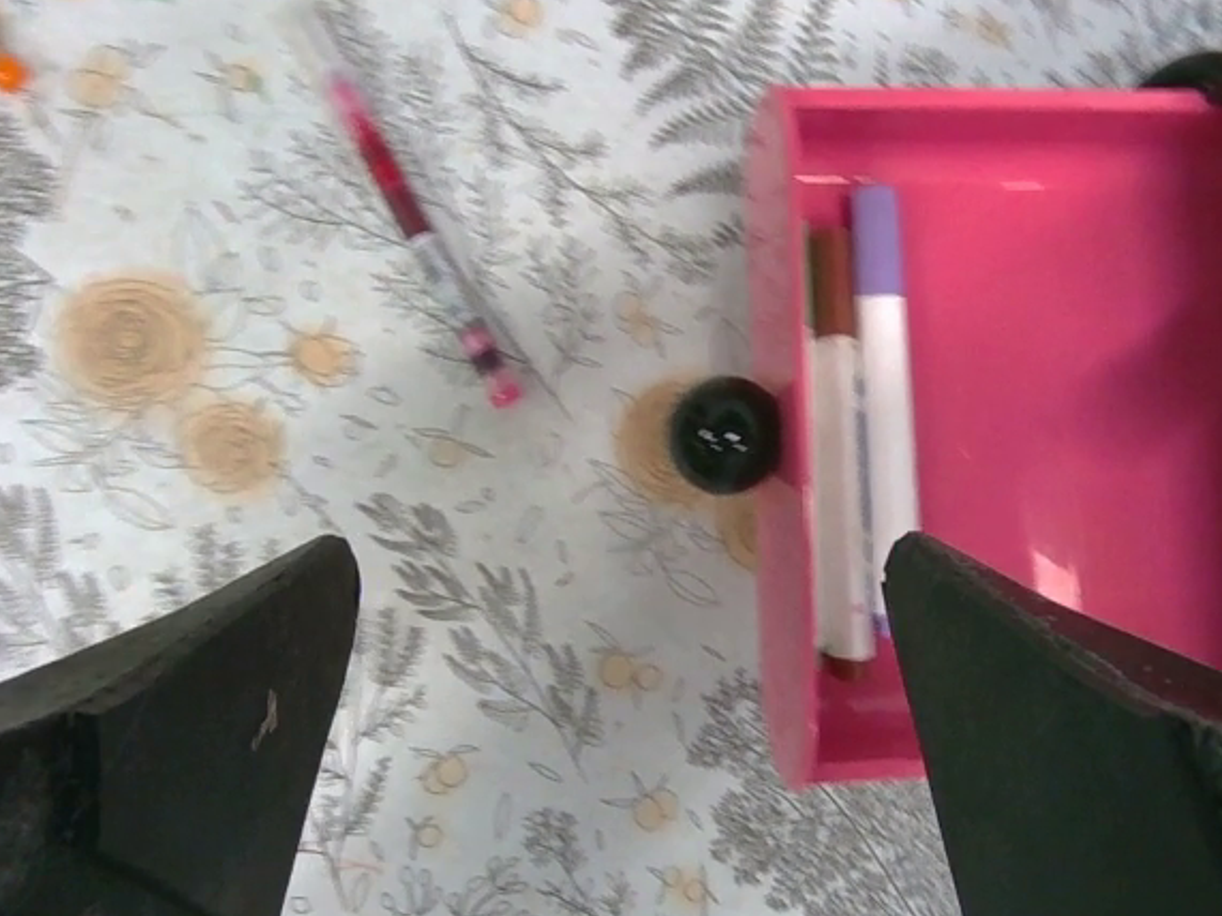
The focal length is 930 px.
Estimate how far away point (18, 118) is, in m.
0.270
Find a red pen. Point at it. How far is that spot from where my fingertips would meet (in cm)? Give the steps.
Where the fingertips would meet: at (620, 555), depth: about 14.9 cm
Red pen: at (304, 24), depth: about 29.0 cm
Ahead = object depth - fingertip depth = 29.0 - 14.9 = 14.1 cm
Right of the fingertips: about -10.0 cm
Down from the fingertips: about -15.0 cm
Total distance = sqrt(ahead^2 + right^2 + down^2) = sqrt(14.1^2 + (-10.0)^2 + (-15.0)^2) = 22.9 cm
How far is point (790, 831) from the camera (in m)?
0.311
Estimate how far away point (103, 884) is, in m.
0.078
